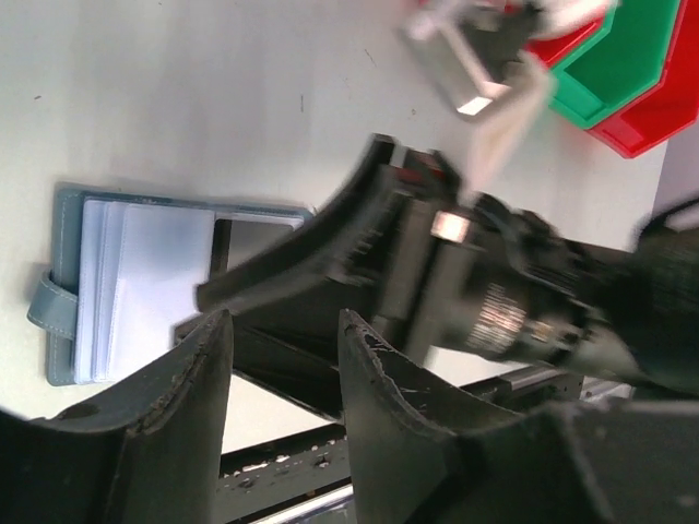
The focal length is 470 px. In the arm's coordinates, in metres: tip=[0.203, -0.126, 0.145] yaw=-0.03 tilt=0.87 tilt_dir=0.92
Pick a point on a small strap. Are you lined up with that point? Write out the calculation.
Small strap: pixel (52, 308)
Where the gripper would land if lowered straight down: (151, 256)
Gap right in the image ≈ -0.050 m
Gap up in the image ≈ -0.019 m
Image right, in the arm's axes = (cos(yaw), sin(yaw)) = (cos(-0.03), sin(-0.03)) = (1.000, -0.030)
Image up, in the arm's axes = (-sin(yaw), cos(yaw)) = (0.030, 1.000)
Move = gap right × image right + gap up × image up = -0.050 × (1.000, -0.030) + (-0.019) × (0.030, 1.000) = (-0.051, -0.017) m
Target = tip + move = (0.203, -0.126) + (-0.051, -0.017) = (0.152, -0.143) m
Length of the move = √((-0.051)² + (-0.017)²) = 0.054 m
Lined up (within 0.02 m)? 0.054 ≥ 0.02, so no
